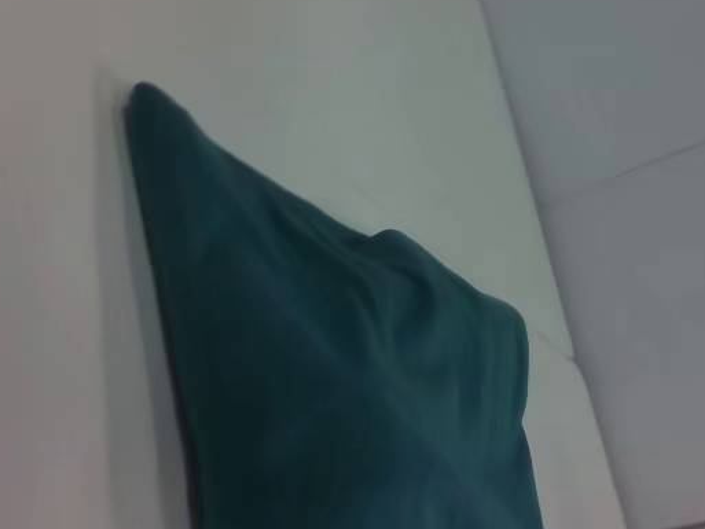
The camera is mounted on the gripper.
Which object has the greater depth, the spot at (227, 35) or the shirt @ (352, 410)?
The spot at (227, 35)
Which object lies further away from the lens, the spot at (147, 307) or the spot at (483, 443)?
The spot at (483, 443)
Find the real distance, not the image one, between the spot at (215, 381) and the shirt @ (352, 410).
0.049 m
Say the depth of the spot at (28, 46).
0.294 m
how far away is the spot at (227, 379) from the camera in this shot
0.293 m
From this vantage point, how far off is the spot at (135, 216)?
0.313 m
